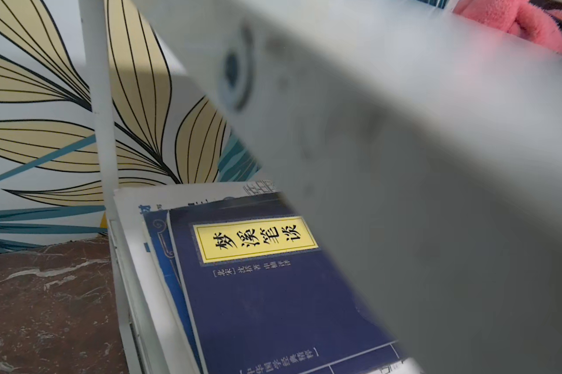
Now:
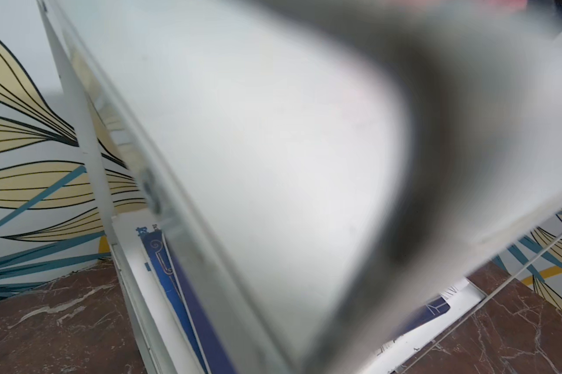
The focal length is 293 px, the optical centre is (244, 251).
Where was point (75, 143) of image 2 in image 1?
[92, 109]
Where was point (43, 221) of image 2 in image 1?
[48, 182]
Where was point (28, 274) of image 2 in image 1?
[26, 234]
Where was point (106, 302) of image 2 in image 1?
[97, 277]
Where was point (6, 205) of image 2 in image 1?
[15, 159]
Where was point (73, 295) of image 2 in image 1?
[66, 263]
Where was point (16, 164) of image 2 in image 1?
[31, 118]
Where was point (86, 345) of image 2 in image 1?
[69, 315]
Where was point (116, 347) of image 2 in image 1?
[98, 323]
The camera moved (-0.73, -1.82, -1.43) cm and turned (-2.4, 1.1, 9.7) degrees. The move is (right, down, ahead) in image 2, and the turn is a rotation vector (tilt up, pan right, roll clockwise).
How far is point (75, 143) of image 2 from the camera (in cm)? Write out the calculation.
Same point in image 1: (92, 109)
Lens distortion: small, but non-square pixels can throw off triangulation
Depth ≈ 35.5 cm
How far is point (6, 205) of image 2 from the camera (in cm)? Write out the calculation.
Same point in image 1: (15, 159)
Lens distortion: small, but non-square pixels can throw off triangulation
Depth ≈ 34.8 cm
